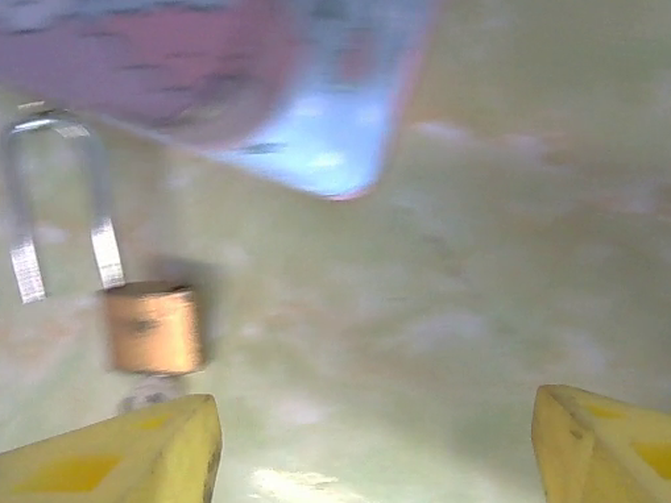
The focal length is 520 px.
With the picture turned half a revolution, where would the gripper lie relative to the padlock at 153,327, right or left?
(a) right (b) left
-> b
Which side edge of the frame is the padlock at 153,327 closest to: right or left?
(a) left (b) right
-> a
Would the part of the tin at 204,44 be in the half of this photo touching the neighbouring image if the neighbour went on the left?
(a) no (b) yes
-> b
